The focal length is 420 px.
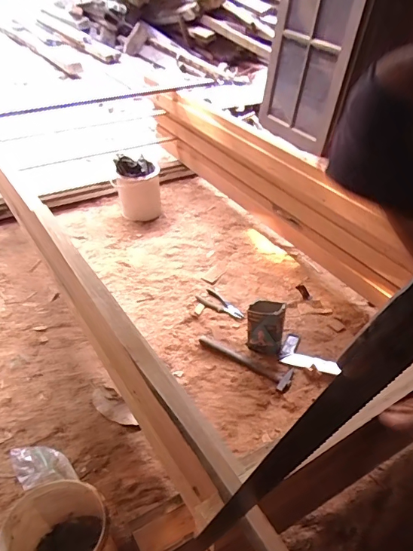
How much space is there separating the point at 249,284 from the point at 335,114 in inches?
46.58

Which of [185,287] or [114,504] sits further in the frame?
[185,287]

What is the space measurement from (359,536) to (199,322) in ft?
2.453

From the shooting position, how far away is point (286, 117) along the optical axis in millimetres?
2638

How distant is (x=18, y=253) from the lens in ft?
5.283

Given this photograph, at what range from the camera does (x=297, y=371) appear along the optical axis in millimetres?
1165

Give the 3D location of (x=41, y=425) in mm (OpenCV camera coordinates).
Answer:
(-409, 379, 1043)

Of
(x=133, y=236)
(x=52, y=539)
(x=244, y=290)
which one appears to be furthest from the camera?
(x=133, y=236)

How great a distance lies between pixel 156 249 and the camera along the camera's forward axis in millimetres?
1674

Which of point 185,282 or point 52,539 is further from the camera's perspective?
point 185,282

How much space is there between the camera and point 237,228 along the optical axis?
71.47 inches

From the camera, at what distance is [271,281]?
1.516 m

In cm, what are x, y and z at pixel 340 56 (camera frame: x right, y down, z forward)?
(65.5, -103.8, 216.6)

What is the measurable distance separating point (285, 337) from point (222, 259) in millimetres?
455

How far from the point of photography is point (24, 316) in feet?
4.438

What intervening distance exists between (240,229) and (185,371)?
2.583ft

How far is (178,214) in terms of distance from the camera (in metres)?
1.875

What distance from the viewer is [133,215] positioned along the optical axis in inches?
71.03

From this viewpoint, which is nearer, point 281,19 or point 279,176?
point 279,176

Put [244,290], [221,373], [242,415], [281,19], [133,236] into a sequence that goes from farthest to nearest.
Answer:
[281,19] > [133,236] > [244,290] > [221,373] > [242,415]

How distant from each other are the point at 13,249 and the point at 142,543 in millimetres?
1203

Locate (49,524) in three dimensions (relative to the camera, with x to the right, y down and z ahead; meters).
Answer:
(-0.312, 0.496, 0.801)

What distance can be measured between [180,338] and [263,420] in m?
0.375
